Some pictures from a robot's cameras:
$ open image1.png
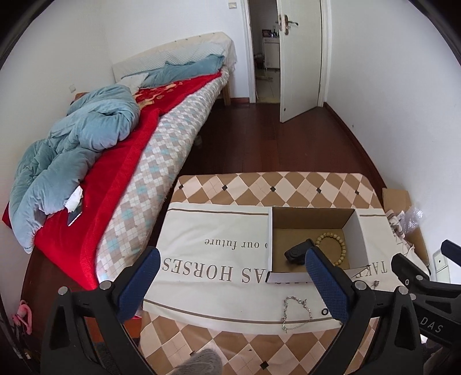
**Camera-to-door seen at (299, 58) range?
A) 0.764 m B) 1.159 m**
B

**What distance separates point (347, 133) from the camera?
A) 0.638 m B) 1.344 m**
B

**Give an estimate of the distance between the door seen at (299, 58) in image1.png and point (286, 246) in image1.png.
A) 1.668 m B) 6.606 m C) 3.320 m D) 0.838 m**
A

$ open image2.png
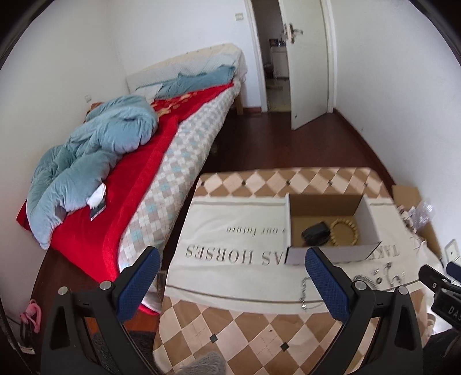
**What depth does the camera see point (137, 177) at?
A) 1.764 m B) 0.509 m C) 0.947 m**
B

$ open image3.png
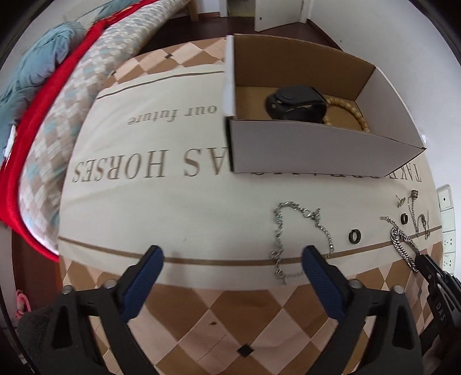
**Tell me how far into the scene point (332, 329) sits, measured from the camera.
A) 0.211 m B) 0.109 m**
B

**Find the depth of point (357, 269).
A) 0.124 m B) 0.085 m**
A

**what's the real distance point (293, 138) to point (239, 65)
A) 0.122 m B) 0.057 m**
A

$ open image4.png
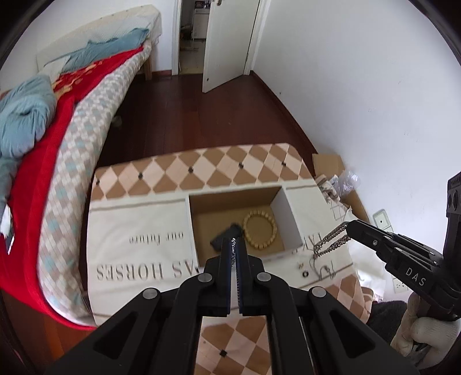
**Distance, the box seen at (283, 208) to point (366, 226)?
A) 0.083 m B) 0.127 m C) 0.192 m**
C

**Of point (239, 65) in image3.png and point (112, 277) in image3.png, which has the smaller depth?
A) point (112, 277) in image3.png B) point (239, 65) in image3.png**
A

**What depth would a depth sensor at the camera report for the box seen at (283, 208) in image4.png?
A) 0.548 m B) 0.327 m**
B

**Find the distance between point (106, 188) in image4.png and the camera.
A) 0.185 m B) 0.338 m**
B

